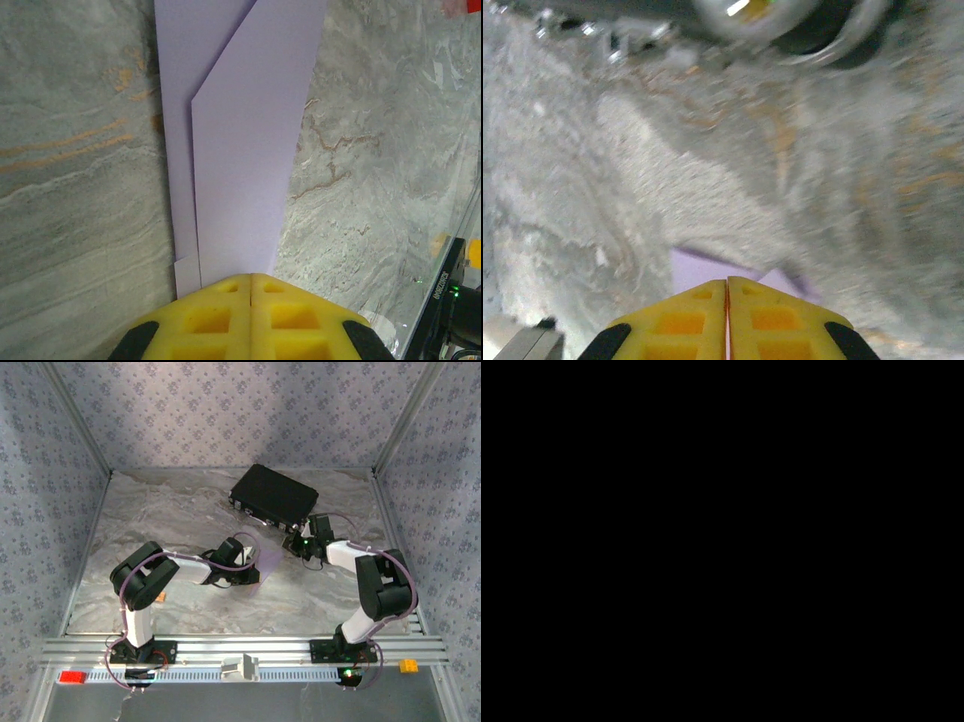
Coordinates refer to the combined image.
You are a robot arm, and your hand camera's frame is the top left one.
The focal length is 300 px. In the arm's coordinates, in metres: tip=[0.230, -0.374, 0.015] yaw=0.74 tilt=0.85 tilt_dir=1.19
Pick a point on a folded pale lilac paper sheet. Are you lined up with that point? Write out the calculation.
Folded pale lilac paper sheet: pixel (248, 150)
Going straight down, the gripper lands at: (239, 286)
Gap right in the picture: about 0.002 m
Gap up in the picture: about 0.045 m
Picture right, in the arm's axes = (cos(yaw), sin(yaw)) = (cos(0.74), sin(0.74)) = (0.738, 0.674)
Picture up, in the arm's axes = (-sin(yaw), cos(yaw)) = (-0.674, 0.738)
Move = gap right * picture right + gap up * picture up = 0.002 * (0.738, 0.674) + 0.045 * (-0.674, 0.738) = (-0.029, 0.035) m
Target = tip + move = (0.230, -0.374) + (-0.029, 0.035) = (0.201, -0.339) m
Distance to move = sqrt((-0.029)^2 + 0.035^2) = 0.045 m
Lined up (within 0.02 m)? 0.045 >= 0.02, so no
